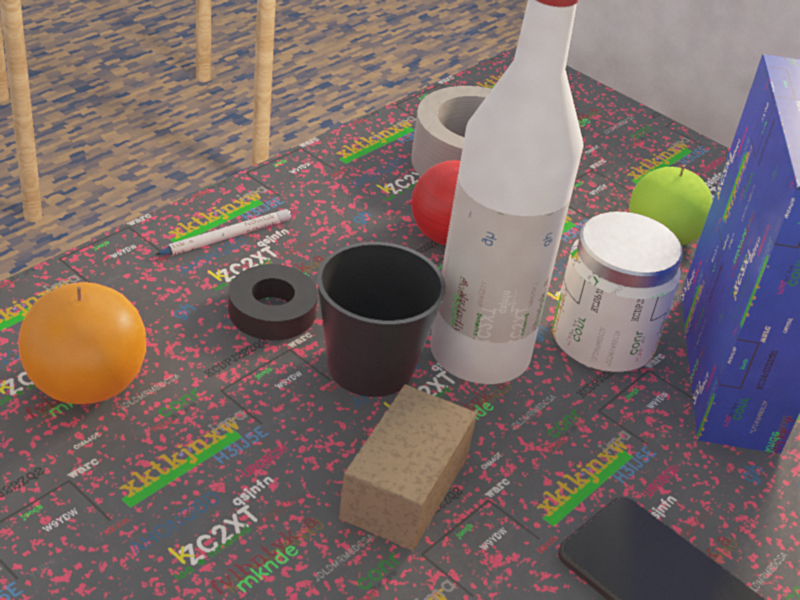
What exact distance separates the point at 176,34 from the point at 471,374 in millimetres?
1782

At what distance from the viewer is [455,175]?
945 mm

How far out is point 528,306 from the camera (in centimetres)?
82.0

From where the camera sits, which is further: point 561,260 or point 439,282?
point 561,260

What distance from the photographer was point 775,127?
2.508ft

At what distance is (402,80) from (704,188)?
1.490 metres

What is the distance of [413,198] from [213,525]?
1.118 ft

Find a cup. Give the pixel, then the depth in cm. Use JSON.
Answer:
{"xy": [381, 296], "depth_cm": 86.1}

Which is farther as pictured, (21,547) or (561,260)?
(561,260)

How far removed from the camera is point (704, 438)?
0.836 metres

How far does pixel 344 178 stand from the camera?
104.0 cm

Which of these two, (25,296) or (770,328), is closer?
(770,328)

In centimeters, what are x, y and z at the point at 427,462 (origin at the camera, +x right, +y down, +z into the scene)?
(1.7, 10.0, 73.5)

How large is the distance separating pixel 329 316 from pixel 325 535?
0.482 ft

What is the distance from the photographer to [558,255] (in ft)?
3.241

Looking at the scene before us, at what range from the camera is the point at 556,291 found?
3.120 ft

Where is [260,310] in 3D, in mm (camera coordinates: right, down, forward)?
(-101, 8, 865)

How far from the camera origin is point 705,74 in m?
1.226

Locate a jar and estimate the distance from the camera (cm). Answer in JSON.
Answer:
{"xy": [617, 291], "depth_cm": 83.2}
